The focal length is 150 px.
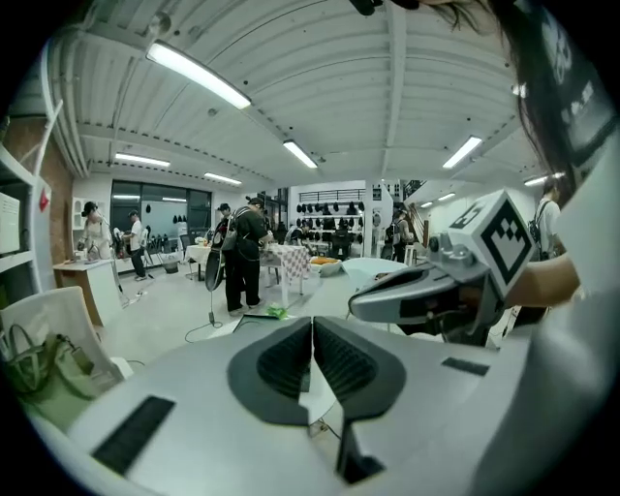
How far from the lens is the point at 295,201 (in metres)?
4.889

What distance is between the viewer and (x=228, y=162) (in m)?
3.188

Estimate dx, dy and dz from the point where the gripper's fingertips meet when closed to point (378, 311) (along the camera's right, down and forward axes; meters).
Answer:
(0.054, 0.007, 0.013)

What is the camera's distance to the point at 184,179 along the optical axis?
132.86 inches

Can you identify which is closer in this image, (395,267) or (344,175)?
(395,267)

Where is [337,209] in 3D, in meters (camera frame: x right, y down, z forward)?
(0.706, -1.007, 3.885)

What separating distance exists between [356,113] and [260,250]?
2450mm

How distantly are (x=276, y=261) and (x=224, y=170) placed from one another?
3.264m

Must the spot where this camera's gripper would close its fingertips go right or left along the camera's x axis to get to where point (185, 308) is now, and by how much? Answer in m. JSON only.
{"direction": "left", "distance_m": 1.698}

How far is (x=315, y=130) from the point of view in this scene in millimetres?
2177

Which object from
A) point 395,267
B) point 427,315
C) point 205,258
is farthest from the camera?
point 205,258

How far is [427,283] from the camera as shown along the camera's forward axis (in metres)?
0.113

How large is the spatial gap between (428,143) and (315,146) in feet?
7.560

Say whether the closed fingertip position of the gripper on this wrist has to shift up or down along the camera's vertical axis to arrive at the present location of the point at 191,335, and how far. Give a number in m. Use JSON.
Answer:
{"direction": "down", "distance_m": 0.851}

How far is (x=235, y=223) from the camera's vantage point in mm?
1451

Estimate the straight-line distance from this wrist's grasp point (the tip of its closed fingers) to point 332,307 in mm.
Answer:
1969

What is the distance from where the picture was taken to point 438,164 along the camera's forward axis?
2.692 meters

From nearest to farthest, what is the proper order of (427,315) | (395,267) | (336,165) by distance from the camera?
1. (427,315)
2. (395,267)
3. (336,165)

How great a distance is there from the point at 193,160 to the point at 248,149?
4.851 ft

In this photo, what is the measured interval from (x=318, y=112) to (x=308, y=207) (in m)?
2.555

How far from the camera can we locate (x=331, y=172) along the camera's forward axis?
414.3cm

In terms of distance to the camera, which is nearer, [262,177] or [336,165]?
[336,165]

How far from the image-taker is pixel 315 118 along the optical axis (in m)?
1.870

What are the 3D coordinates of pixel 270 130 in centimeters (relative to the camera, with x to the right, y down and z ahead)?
(-65.9, -187.9, 194.9)

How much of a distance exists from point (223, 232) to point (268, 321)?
1357 mm

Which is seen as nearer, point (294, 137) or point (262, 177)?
point (294, 137)

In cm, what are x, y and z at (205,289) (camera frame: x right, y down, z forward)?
(-183.1, 73.9, 216.1)
